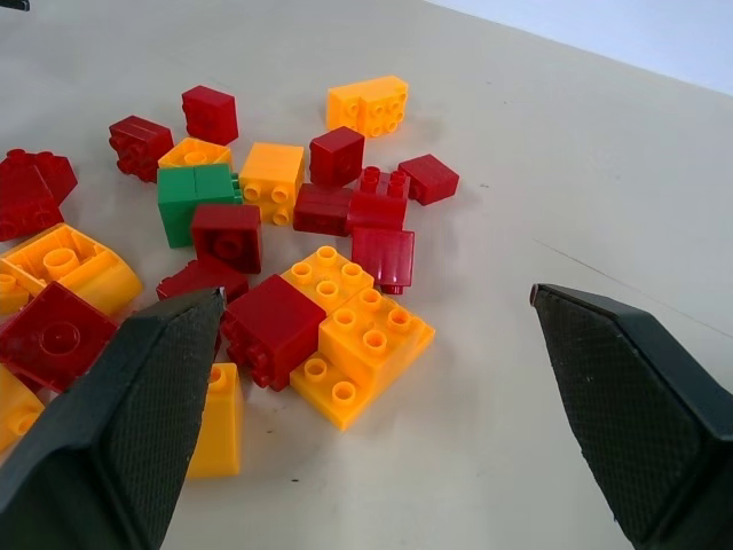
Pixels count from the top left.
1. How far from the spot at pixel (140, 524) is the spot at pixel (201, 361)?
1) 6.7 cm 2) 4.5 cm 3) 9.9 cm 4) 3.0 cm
4
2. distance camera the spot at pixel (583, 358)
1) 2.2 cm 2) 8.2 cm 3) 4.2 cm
2
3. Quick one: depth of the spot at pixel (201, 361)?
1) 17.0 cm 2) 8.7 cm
2
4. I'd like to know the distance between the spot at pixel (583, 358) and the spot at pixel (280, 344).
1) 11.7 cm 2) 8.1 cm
1
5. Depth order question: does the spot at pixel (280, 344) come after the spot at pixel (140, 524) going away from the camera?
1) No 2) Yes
2
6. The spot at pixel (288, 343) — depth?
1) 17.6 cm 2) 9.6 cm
1
